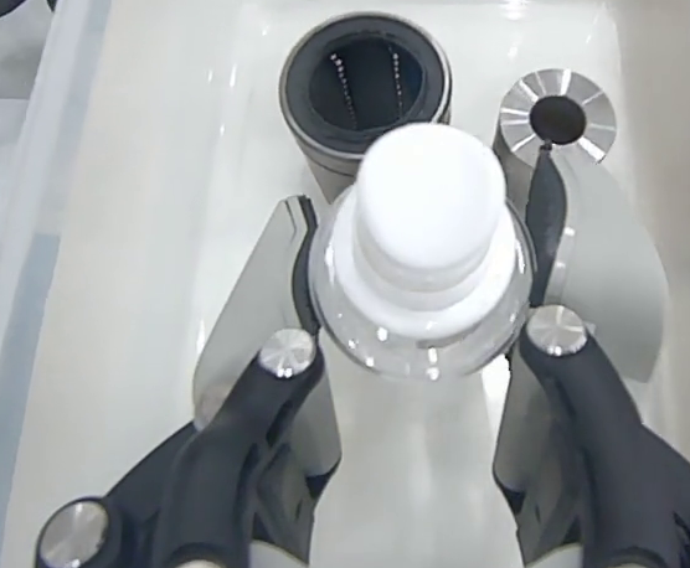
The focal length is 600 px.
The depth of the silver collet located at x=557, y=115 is 18.1 cm.
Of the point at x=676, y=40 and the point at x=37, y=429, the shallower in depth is the point at x=37, y=429.
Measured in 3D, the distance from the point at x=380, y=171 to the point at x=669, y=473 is 5.6 cm.
